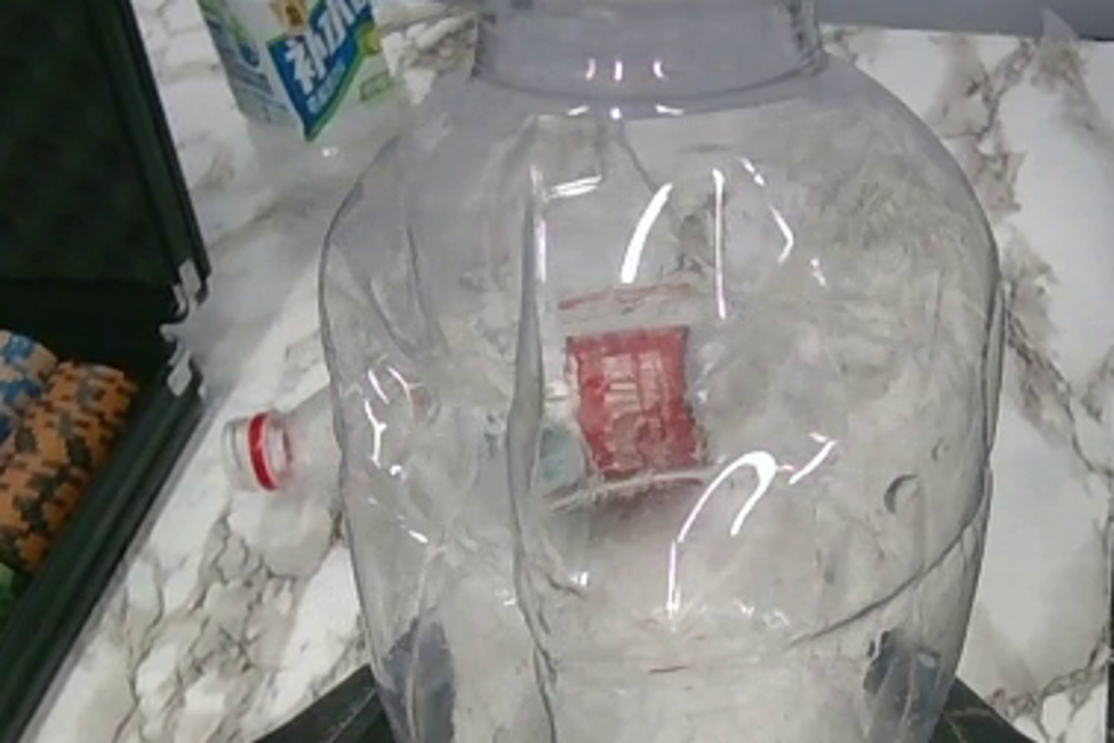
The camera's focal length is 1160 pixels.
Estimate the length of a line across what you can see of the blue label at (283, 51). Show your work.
Actual size ≈ 7.0 cm
Endpoints: (225, 73), (371, 19)
Apparent size = √((371 − 225)² + (73 − 19)²) = 156 px
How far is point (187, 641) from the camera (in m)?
0.440
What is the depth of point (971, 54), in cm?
65.0
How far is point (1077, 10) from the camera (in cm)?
69.4
